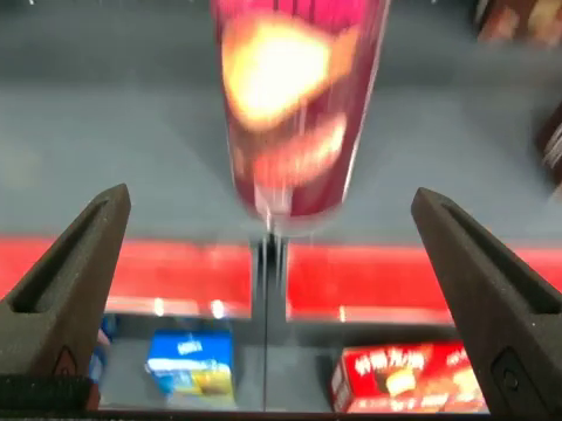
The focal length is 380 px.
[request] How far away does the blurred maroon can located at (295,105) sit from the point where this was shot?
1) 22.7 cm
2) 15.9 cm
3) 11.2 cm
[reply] 2) 15.9 cm
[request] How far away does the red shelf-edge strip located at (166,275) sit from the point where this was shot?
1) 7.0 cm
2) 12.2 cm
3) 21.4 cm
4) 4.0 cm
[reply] 3) 21.4 cm
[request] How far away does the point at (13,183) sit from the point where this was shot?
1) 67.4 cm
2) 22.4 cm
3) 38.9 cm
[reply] 2) 22.4 cm
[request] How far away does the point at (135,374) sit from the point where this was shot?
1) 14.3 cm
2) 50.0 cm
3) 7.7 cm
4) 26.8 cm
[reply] 2) 50.0 cm
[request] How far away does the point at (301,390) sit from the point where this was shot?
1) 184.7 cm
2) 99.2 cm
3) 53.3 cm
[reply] 3) 53.3 cm
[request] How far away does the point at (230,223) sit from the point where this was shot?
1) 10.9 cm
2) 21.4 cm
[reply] 2) 21.4 cm
